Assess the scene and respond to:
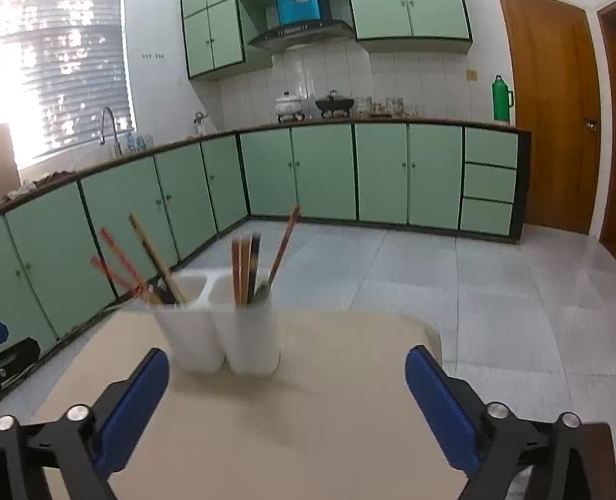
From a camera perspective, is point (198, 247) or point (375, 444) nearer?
point (375, 444)

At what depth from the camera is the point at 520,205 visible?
1.601 m

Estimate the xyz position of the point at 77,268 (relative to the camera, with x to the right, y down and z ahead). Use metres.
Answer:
(-1.138, 0.079, 1.168)

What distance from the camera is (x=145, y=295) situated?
30.4 centimetres

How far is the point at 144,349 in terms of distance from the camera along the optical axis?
407mm

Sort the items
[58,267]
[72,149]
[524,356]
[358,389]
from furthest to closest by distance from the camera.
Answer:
1. [72,149]
2. [58,267]
3. [524,356]
4. [358,389]

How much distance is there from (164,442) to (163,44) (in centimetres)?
283.5

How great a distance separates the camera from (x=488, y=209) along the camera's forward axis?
1.726m

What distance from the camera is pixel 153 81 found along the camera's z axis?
1946mm

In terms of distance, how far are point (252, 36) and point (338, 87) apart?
0.868 m

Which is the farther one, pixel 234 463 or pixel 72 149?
pixel 72 149

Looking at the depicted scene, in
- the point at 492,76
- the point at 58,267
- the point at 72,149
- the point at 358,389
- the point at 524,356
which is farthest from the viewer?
the point at 492,76

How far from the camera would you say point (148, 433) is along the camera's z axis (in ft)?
0.881

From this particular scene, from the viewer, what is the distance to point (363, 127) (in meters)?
1.854

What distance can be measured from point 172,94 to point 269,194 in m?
1.269

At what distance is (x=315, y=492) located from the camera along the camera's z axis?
21.2cm

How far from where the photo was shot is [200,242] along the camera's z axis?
1986 millimetres

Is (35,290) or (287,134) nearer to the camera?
(35,290)

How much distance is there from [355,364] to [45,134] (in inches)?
83.16

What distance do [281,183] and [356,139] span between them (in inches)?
27.53

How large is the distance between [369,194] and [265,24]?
6.155 ft

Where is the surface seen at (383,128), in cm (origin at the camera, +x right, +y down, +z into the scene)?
(50.1, -79.1, 180.4)

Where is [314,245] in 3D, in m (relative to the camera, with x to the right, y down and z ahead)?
(0.042, -0.030, 1.971)
